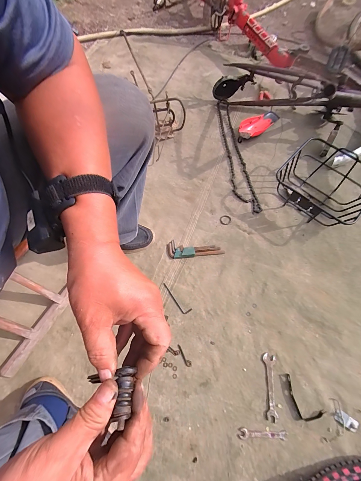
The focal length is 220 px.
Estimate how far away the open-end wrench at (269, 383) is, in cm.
57.2
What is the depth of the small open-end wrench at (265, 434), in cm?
53.4
